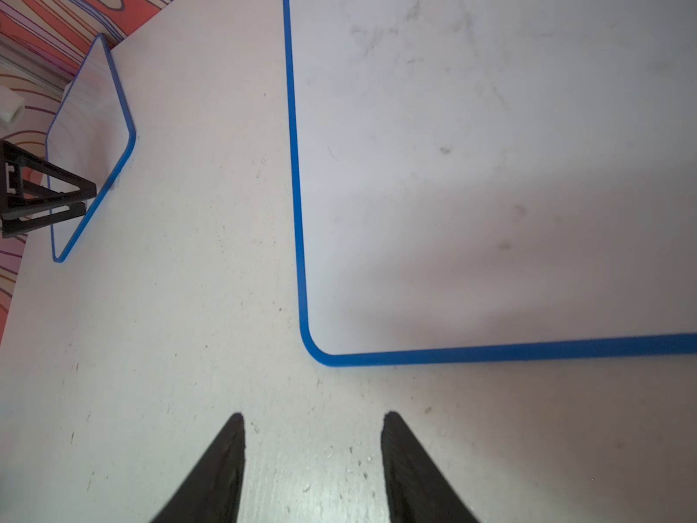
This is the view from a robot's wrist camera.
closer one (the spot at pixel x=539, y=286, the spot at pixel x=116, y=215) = The spot at pixel x=539, y=286.
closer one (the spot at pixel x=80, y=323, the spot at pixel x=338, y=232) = The spot at pixel x=338, y=232.
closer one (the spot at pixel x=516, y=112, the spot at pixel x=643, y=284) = The spot at pixel x=643, y=284.
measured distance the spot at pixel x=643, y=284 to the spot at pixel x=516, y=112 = 3.2 inches.
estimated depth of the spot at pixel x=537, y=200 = 5.3 inches.
